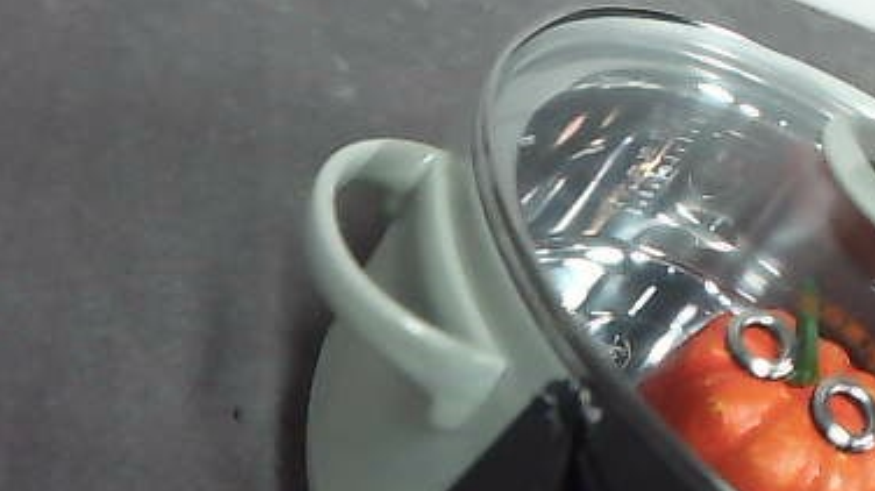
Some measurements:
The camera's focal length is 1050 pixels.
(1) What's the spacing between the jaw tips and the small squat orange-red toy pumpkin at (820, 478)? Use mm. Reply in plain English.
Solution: Measured from the fingertips, the small squat orange-red toy pumpkin at (820, 478) is 173 millimeters away.
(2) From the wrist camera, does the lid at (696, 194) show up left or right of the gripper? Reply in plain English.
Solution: In this image, the lid at (696, 194) sits on the gripper's right.
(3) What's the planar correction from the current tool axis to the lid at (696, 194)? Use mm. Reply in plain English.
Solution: The sideways and vertical offset from the gripper's axis to the lid at (696, 194) is 45 millimeters right and 60 millimeters down.
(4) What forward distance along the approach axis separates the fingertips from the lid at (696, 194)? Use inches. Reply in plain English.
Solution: Along where the gripper points, the separation between its tips and the lid at (696, 194) is 9.6 inches.
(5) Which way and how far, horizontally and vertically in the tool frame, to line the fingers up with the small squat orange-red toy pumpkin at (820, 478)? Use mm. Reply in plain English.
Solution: Aligning the claw with the small squat orange-red toy pumpkin at (820, 478) in gripper coordinates takes 67 millimeters right and 98 millimeters down.
